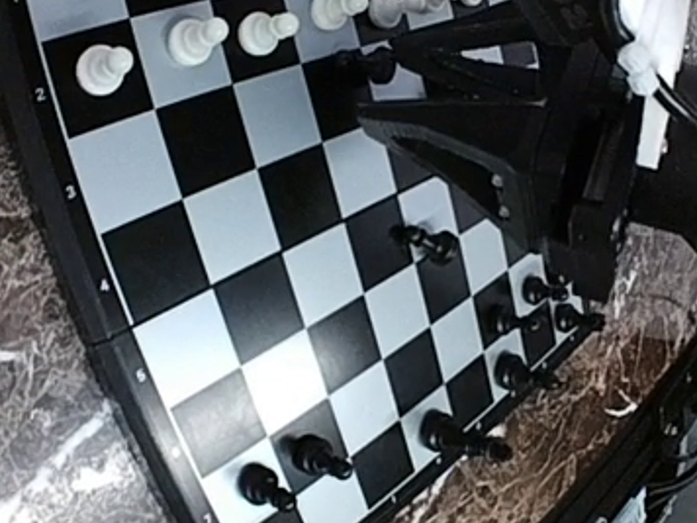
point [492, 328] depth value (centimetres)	33.5
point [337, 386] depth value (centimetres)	27.3
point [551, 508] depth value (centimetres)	42.6
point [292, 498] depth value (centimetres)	23.4
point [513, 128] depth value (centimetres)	19.1
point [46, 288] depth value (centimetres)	20.9
